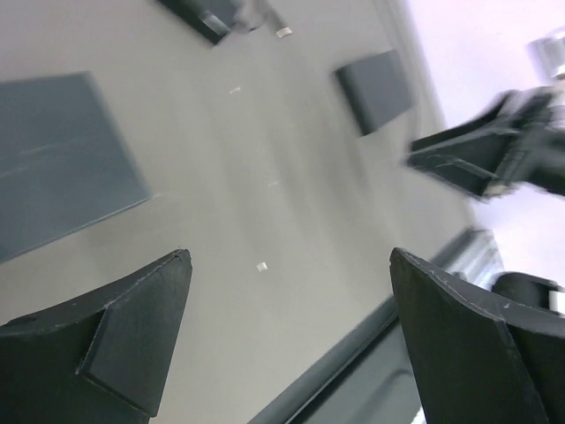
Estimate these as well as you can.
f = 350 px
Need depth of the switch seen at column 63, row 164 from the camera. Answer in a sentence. Its depth is about 22.3 centimetres.
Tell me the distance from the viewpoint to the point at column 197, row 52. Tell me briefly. 34.2 centimetres or so.
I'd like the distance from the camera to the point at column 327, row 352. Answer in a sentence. Its depth is about 38.2 centimetres.
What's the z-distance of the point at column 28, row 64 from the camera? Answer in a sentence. I'd say 24.2 centimetres.
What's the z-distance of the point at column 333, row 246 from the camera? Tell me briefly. 42.1 centimetres.
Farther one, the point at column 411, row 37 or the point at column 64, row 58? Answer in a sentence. I'd go with the point at column 411, row 37.
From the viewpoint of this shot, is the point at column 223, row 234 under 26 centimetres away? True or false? false
